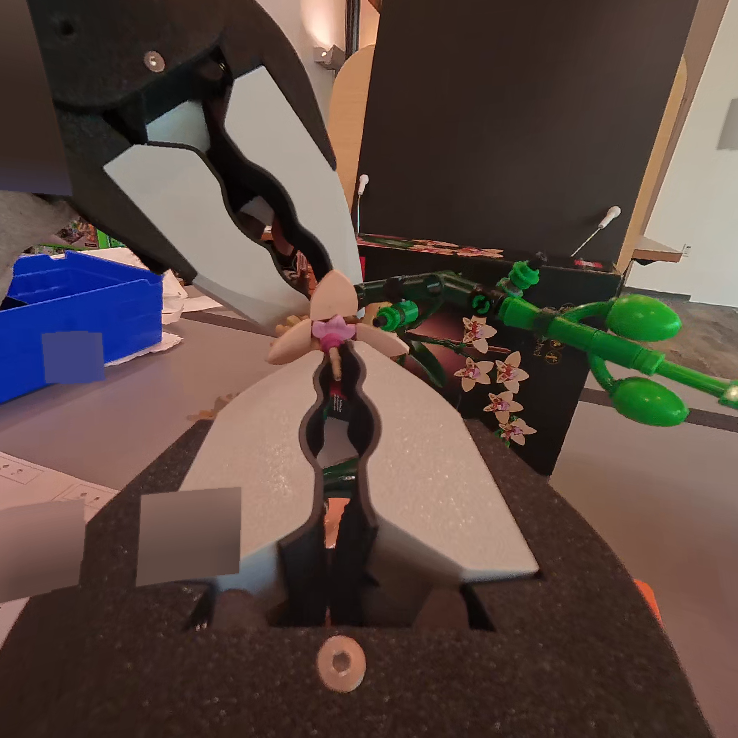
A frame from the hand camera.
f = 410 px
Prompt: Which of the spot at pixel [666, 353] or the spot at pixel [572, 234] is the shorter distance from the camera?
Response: spot at pixel [572, 234]

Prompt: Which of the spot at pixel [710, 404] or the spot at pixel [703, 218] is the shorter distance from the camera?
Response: spot at pixel [710, 404]

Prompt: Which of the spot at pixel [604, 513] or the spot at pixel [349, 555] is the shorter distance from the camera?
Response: spot at pixel [349, 555]

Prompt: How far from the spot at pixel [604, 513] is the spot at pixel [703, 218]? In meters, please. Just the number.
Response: 4.706

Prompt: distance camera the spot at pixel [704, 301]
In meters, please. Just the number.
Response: 4.164

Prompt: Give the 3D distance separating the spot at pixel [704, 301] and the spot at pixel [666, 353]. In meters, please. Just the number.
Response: 1.883

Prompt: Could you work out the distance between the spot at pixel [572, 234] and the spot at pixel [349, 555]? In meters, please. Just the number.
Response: 0.369

